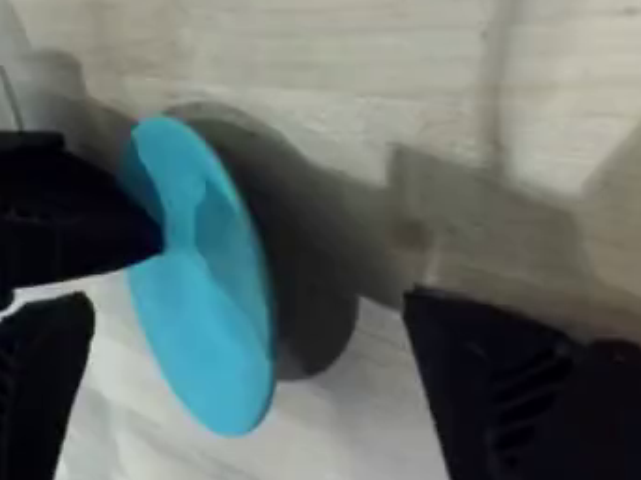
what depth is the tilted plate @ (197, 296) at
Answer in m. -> The tilted plate @ (197, 296) sits about 0.25 meters away.
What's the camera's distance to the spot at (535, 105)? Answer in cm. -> 17 centimeters, roughly.
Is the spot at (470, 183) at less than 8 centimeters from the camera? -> No.
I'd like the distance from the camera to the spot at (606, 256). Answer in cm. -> I'd estimate 17 centimeters.
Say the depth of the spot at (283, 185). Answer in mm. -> About 225 millimeters from the camera.
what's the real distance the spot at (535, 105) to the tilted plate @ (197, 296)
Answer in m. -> I'd say 0.14 meters.
